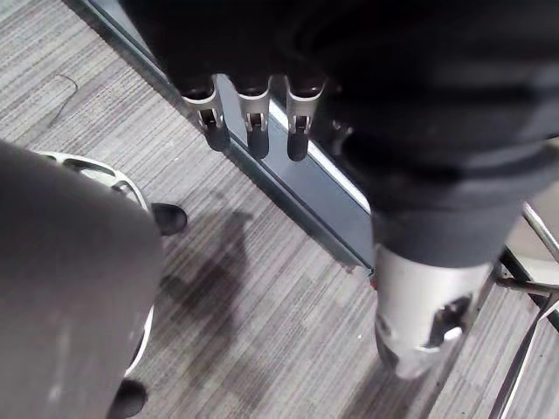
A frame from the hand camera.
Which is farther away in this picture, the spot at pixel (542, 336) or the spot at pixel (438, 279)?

The spot at pixel (542, 336).

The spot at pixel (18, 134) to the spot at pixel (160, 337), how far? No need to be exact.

47 cm.

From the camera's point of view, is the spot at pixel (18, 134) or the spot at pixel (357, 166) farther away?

The spot at pixel (18, 134).

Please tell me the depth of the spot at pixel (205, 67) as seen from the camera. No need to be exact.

8 cm.

